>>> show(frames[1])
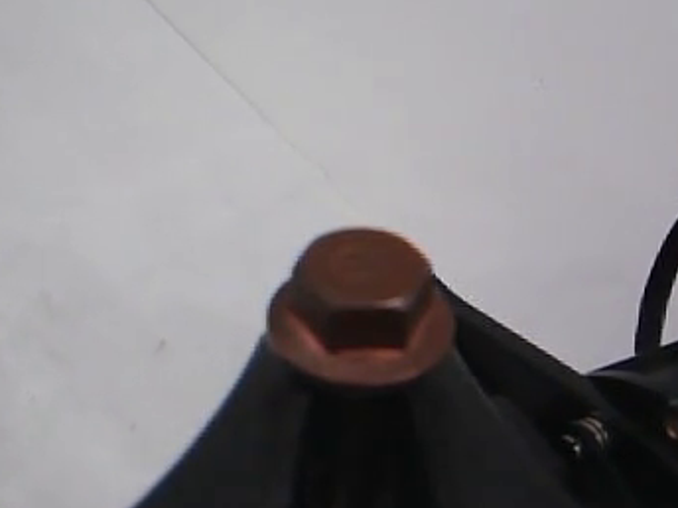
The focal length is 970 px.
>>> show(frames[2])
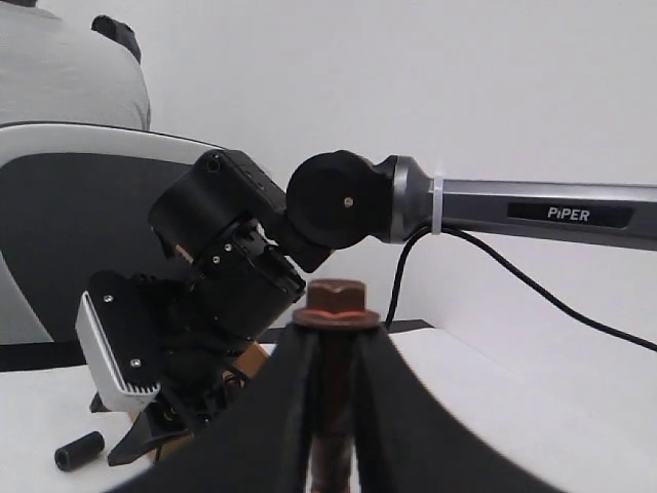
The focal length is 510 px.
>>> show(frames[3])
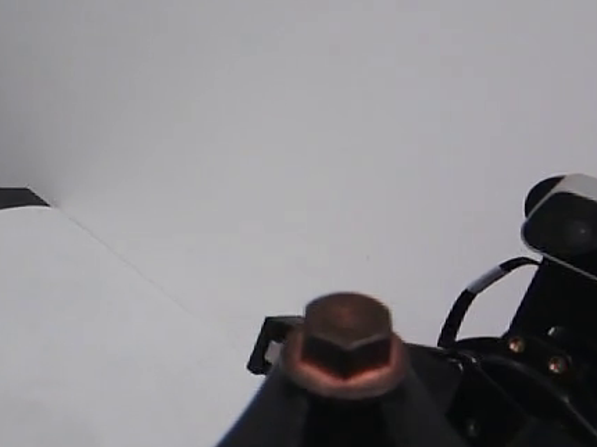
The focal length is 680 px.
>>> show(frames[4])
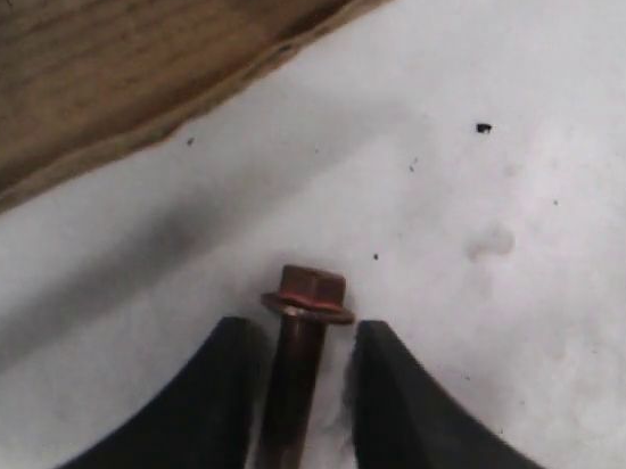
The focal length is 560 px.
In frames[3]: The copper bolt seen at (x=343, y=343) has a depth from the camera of 96 millimeters.
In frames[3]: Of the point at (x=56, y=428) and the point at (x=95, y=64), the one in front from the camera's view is the point at (x=56, y=428).
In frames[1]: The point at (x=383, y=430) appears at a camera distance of 101 millimeters.
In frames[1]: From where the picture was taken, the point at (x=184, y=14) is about 827 millimeters away.
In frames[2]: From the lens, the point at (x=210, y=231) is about 316 millimeters away.
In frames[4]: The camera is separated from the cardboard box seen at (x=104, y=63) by 108 millimeters.
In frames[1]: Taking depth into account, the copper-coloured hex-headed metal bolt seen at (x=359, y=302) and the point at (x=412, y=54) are 664 millimeters apart.
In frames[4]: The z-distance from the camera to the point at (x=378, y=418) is 94 millimeters.
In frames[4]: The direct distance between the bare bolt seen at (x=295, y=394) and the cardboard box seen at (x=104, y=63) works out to 75 millimeters.
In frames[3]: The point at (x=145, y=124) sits 817 millimeters from the camera.
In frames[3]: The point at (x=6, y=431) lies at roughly 504 millimeters from the camera.
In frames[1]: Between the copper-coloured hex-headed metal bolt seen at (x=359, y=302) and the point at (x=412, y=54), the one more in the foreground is the copper-coloured hex-headed metal bolt seen at (x=359, y=302).
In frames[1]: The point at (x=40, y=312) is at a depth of 500 millimeters.
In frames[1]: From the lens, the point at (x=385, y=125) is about 769 millimeters away.
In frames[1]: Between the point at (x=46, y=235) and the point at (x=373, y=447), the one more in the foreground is the point at (x=373, y=447).
